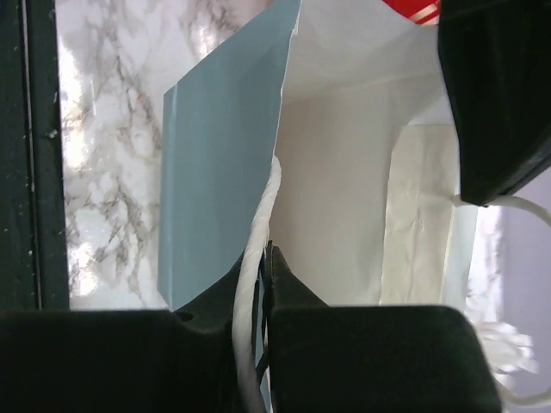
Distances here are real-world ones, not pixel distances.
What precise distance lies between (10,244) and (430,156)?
457 millimetres

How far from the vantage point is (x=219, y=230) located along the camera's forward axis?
0.670 ft

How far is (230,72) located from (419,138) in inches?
4.91

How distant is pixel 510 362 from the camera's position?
36.0 cm

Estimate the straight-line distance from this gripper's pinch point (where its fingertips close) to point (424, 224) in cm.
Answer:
11.8

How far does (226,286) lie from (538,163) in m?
0.122

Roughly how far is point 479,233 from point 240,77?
0.592m

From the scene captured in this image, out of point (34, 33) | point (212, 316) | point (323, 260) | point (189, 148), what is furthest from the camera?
point (34, 33)

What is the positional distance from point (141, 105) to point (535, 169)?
1.398 ft

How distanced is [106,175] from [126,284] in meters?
0.142

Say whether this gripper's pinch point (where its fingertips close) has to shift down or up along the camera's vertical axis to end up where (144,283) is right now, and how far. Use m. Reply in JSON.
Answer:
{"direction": "down", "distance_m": 0.079}

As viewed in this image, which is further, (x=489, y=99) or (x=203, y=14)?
(x=203, y=14)

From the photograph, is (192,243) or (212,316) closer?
(212,316)

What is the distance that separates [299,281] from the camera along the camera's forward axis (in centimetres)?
10.0

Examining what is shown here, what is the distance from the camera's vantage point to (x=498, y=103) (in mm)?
128

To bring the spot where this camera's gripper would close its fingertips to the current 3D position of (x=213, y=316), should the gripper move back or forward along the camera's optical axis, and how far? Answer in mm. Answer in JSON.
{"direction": "back", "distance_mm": 74}

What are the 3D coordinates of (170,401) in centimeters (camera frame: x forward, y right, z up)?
(4.1, -1.3, -2.4)

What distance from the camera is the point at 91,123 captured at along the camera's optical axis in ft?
1.364

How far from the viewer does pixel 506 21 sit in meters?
0.114

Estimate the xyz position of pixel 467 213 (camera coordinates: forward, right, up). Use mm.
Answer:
(196, 110, -3)

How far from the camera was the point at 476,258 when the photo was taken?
606mm

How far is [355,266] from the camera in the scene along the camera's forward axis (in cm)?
26.2

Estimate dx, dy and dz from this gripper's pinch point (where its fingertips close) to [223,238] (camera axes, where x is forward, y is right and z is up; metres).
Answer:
(0.051, -0.026, 0.002)

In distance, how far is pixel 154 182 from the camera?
0.440 metres

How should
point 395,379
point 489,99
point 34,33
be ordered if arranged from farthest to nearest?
point 34,33 → point 489,99 → point 395,379

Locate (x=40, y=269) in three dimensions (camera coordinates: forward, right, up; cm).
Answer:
(40.5, -28.7, -7.5)

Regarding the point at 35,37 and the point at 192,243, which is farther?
the point at 35,37
